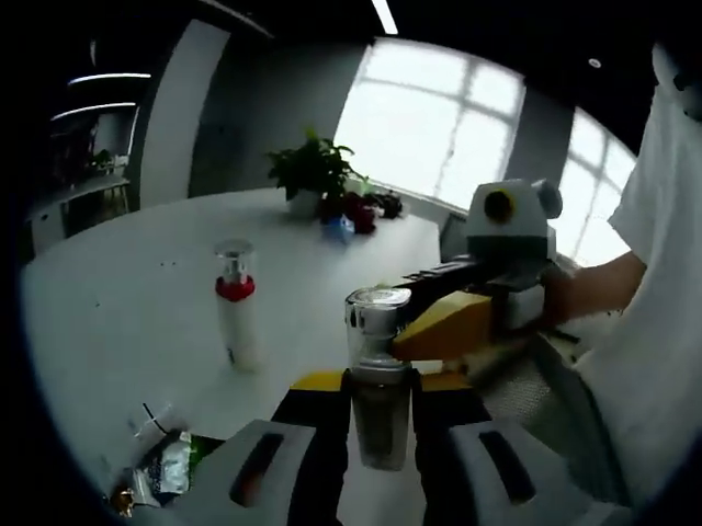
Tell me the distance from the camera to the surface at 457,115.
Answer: Approx. 1.73 metres.
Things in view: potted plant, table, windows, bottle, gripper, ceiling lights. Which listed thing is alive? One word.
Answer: Plant
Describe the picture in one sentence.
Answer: A gripper holds a clear-capped bottle over a white table, with another gripper device held by a person at the right and windows behind.
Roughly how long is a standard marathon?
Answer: A standard marathon is about 42.2 kilometres long.
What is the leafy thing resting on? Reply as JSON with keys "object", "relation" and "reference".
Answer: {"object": "potted plant", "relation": "on", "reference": "white table"}
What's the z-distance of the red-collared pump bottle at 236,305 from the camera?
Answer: Approx. 0.20 metres.
